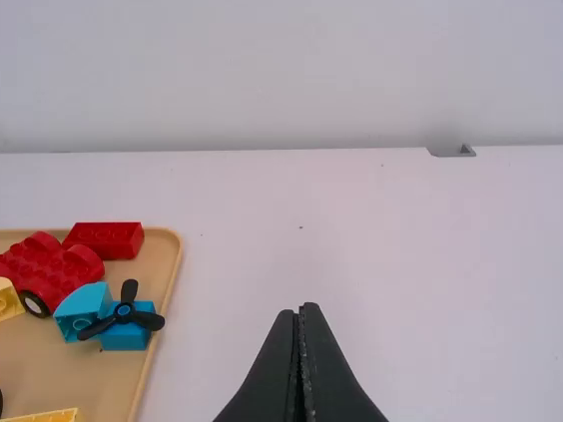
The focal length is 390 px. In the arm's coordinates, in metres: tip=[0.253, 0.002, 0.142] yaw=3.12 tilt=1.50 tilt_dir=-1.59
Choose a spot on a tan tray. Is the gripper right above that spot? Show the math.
Tan tray: at (43, 374)
Spot straight below the gripper: below the picture
Gap right in the picture ~ -0.181 m
Gap up in the picture ~ 0.106 m
Picture right, in the arm's axes = (cos(yaw), sin(yaw)) = (cos(3.12), sin(3.12)) = (-1.000, 0.022)
Picture up, in the arm's axes = (-sin(yaw), cos(yaw)) = (-0.022, -1.000)
Move = gap right * picture right + gap up * picture up = -0.181 * (-1.000, 0.022) + 0.106 * (-0.022, -1.000) = (0.179, -0.110) m
Goal = tip + move = (0.253, 0.002) + (0.179, -0.110) = (0.432, -0.108) m
Length of the move = sqrt(0.179**2 + (-0.110)**2) = 0.210 m
Lined up (within 0.02 m)? 0.210 >= 0.02, so no
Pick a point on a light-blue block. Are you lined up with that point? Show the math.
Light-blue block: at (90, 302)
Spot straight below the gripper: below the picture
Gap right in the picture ~ -0.156 m
Gap up in the picture ~ 0.143 m
Picture right, in the arm's axes = (cos(yaw), sin(yaw)) = (cos(3.12), sin(3.12)) = (-1.000, 0.022)
Picture up, in the arm's axes = (-sin(yaw), cos(yaw)) = (-0.022, -1.000)
Move = gap right * picture right + gap up * picture up = -0.156 * (-1.000, 0.022) + 0.143 * (-0.022, -1.000) = (0.153, -0.146) m
Goal = tip + move = (0.253, 0.002) + (0.153, -0.146) = (0.406, -0.144) m
Length of the move = sqrt(0.153**2 + (-0.146)**2) = 0.211 m
Lined up (within 0.02 m)? 0.211 >= 0.02, so no
